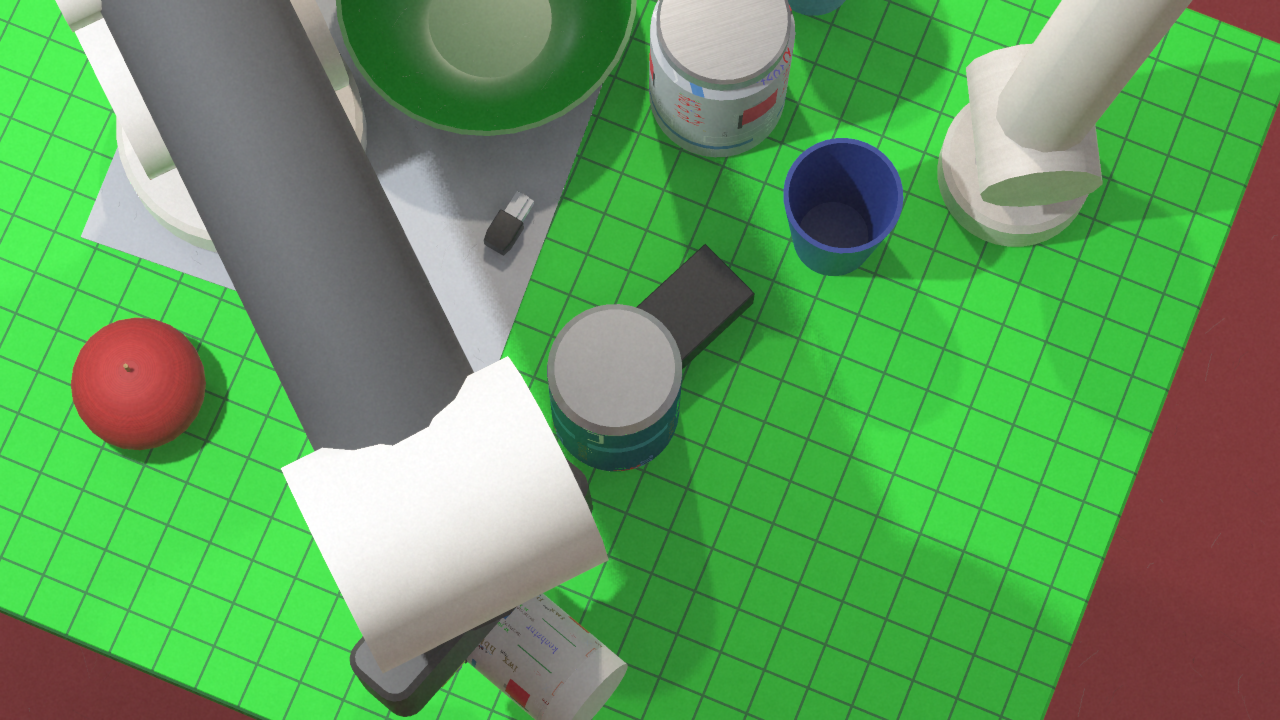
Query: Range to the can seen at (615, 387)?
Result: 1.6 m
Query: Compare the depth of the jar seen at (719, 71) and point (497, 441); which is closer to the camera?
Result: point (497, 441)
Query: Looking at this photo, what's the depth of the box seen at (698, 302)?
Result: 1.7 m
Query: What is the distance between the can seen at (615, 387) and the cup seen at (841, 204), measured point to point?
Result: 0.2 m
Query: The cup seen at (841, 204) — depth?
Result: 1.8 m
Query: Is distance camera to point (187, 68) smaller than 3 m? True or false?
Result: true
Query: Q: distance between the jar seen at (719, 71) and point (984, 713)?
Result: 0.4 m
